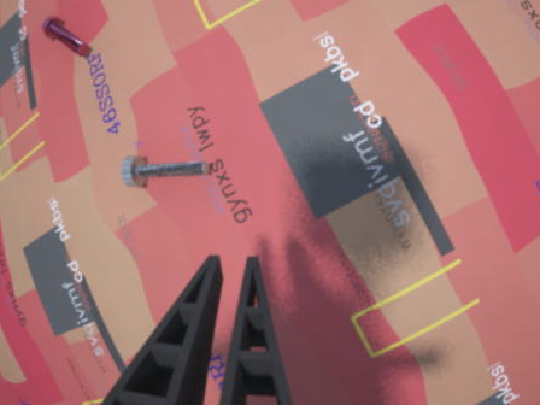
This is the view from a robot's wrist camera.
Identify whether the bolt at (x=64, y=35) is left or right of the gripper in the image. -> Left!
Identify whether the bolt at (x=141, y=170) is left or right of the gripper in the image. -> Left!
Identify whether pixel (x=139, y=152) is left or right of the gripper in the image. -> Left!
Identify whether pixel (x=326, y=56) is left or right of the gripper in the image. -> Right!
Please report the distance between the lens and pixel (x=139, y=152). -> Estimated at 161 millimeters.
